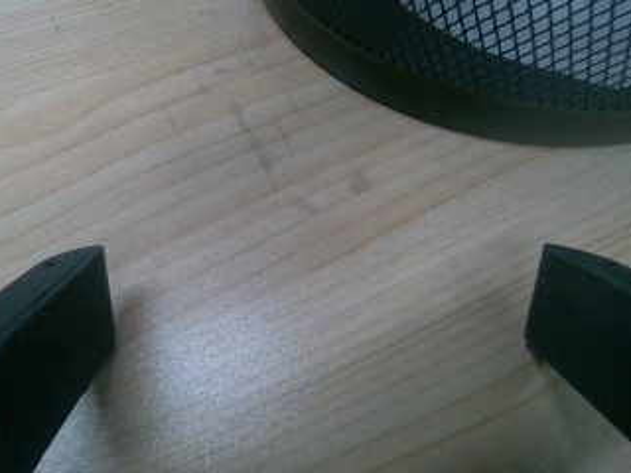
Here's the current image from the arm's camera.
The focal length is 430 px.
- What's the camera depth reading for pixel <468, 34>, in centimeters?
- 11.8 cm
- If I'm looking through this camera, how far away is pixel <198, 231>, in centimeters?
- 11.3 cm
- Report the depth value at pixel <460, 121>. (in centimeters)
- 13.0 cm
- Estimate the distance from the camera to pixel <32, 46>. (in centimeters)
- 13.7 cm
- Report the depth value at pixel <513, 32>. (in centimeters)
- 11.4 cm
- Let me know the depth of pixel <537, 58>. (in centimeters)
- 11.6 cm
